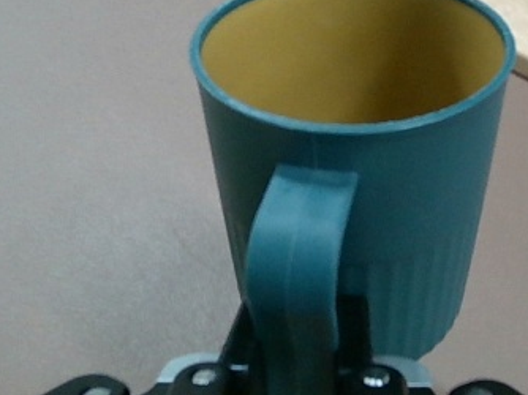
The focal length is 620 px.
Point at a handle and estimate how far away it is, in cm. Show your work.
Position in the image: (294, 250)
Opposite edges: (248, 298), (336, 305)
Size in pixels = √((336 - 248)² + (305 - 298)²) = 88 px
True size ≈ 1.8 cm
Distance = focal length × true size / size in pixels = 620 × 1.8 / 88 = 12.7 cm
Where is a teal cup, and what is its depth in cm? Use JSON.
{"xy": [350, 86], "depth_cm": 19.9}
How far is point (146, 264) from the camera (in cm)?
31.0
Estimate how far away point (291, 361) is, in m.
0.127
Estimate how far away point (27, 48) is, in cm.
44.1
